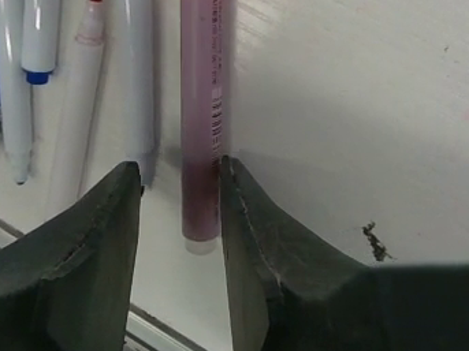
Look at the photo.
To be in line with the uncapped pink pen near [205, 71], the fingertips should slide 0.7 cm right.
Projected onto the approach axis, the distance from the fingertips to the uncapped pink pen near [205, 71] comes to 1.4 cm.
